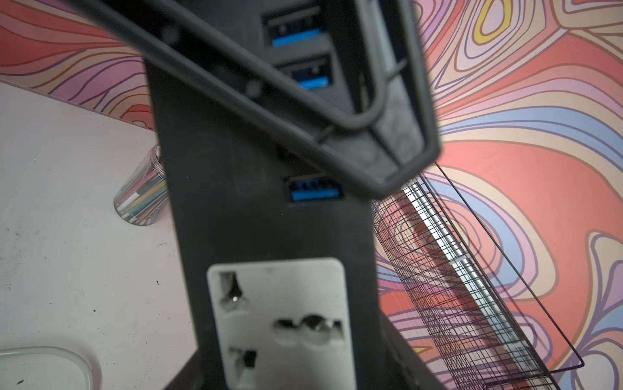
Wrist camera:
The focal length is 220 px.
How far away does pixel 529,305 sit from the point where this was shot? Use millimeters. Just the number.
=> 371
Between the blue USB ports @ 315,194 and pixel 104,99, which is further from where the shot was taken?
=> pixel 104,99
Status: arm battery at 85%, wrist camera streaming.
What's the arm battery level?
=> The arm battery is at 85%.
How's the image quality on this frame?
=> It's a bit soft and dim up close, with the dark part at the top out of focus.
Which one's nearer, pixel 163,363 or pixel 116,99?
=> pixel 163,363
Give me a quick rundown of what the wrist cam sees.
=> A dark block with blue USB ports and a pale multi-pin socket fills the middle of the view, partly covered by a dark frame-like part at the top. Behind it are a white surface with a clear cup of colored sticks, a black wire rack, and a wall or panel with a colorful swirling pattern.
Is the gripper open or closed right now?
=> Can't tell from this view
